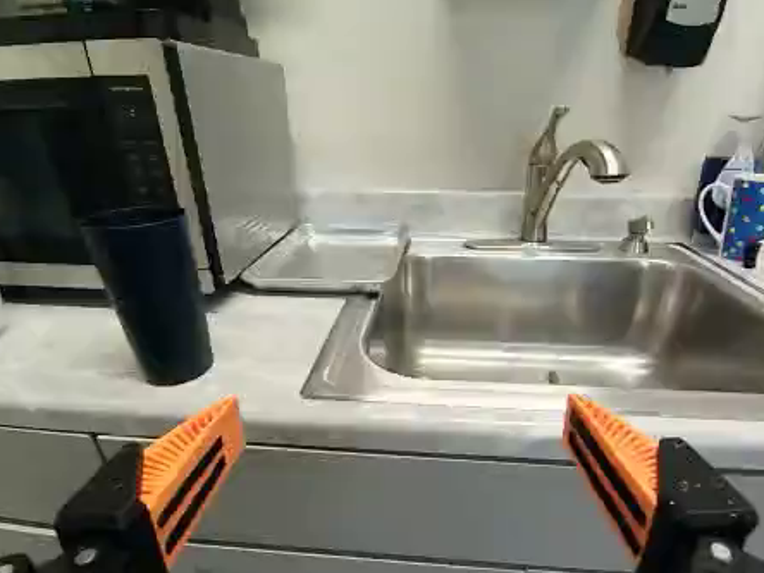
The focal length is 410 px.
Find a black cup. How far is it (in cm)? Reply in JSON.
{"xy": [140, 250], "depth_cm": 35.6}
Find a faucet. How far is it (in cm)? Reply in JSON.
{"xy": [549, 167], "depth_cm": 73.2}
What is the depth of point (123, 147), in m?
0.472
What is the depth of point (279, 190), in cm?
76.2
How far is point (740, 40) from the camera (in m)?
0.725
